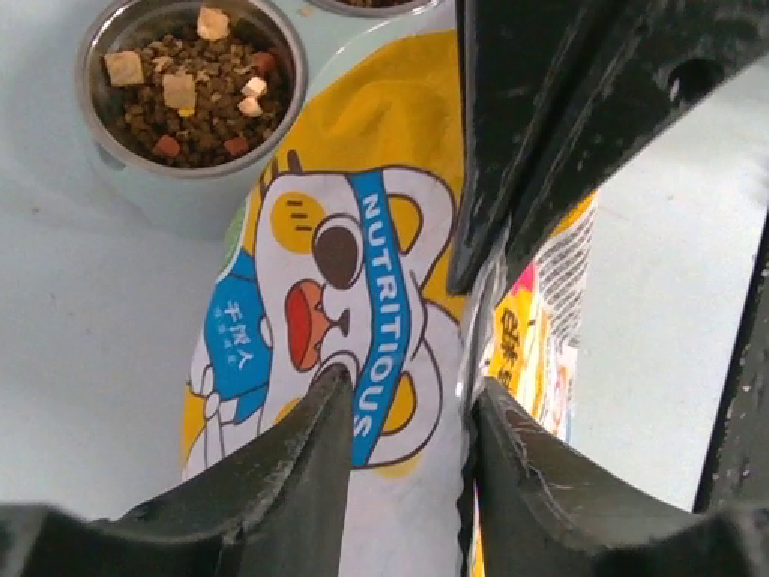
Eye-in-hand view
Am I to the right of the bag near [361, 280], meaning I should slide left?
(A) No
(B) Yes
(B)
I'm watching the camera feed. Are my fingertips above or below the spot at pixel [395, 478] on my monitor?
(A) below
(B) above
(B)
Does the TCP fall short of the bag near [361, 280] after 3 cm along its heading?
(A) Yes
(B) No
(A)
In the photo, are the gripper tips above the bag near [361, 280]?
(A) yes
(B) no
(B)
